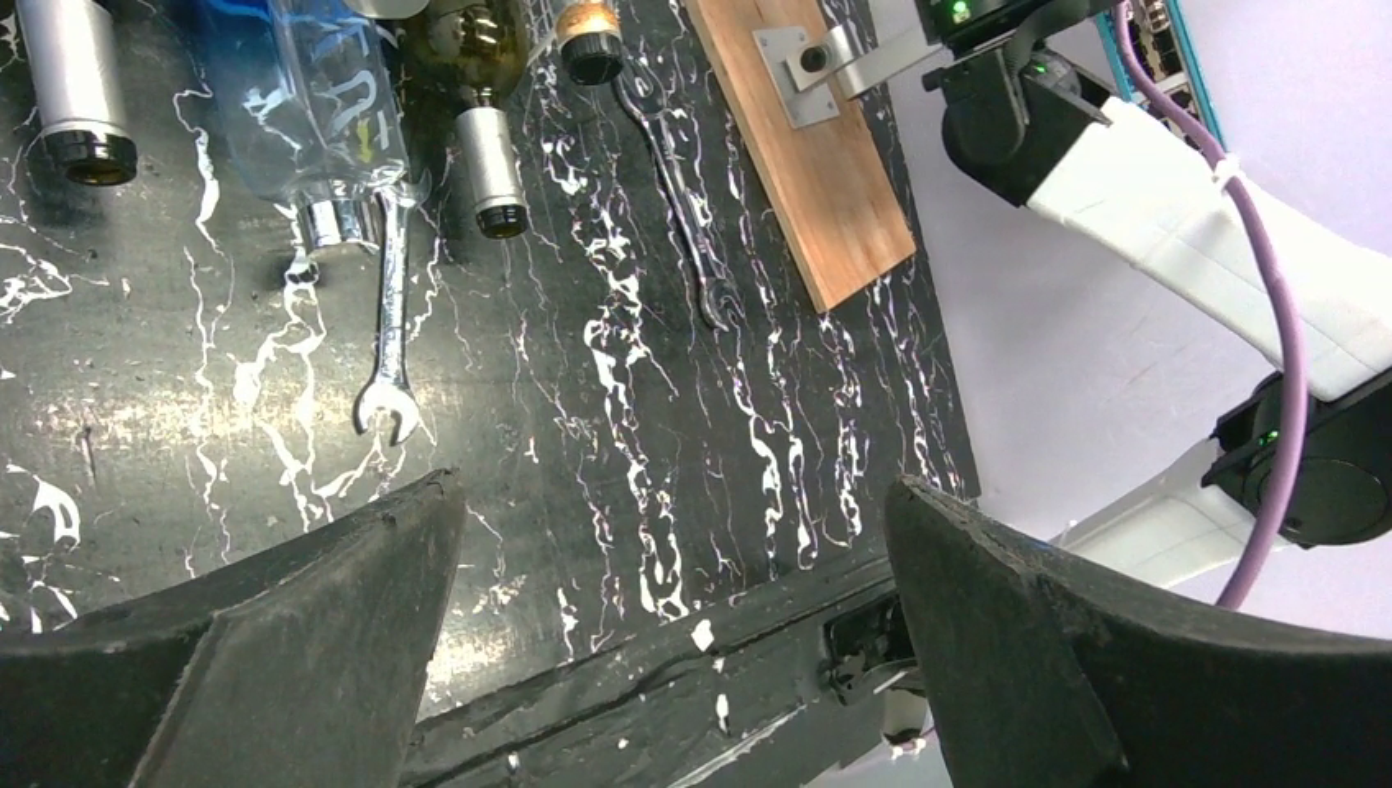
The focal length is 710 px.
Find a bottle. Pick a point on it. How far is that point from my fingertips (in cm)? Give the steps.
Where the fingertips would meet: pixel (671, 485), depth ≈ 14.9 cm
Bottle: pixel (297, 69), depth ≈ 32.7 cm
Ahead = object depth - fingertip depth = 32.7 - 14.9 = 17.8 cm
Right of the fingertips ≈ -17.7 cm
Down from the fingertips ≈ -17.2 cm
Total distance = sqrt(ahead^2 + right^2 + down^2) = sqrt(17.8^2 + (-17.7)^2 + (-17.2)^2) = 30.4 cm
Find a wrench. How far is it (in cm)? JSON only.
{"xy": [645, 110], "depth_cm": 57.4}
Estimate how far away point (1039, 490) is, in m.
0.834
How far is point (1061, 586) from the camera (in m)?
0.083
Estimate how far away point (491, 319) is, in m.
0.442
